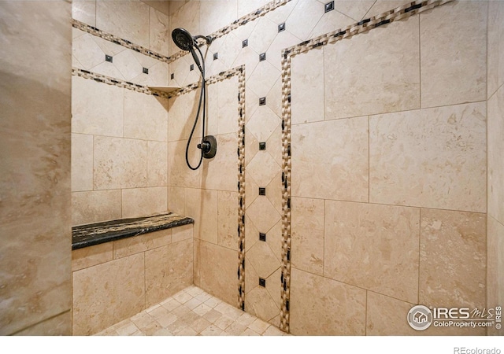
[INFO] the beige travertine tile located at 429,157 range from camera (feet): 3.9
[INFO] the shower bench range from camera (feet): 5.5
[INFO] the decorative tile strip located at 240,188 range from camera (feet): 5.7
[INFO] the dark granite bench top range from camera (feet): 5.8
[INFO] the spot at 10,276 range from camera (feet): 1.8
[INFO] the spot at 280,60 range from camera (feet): 5.1
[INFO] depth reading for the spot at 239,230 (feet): 5.8
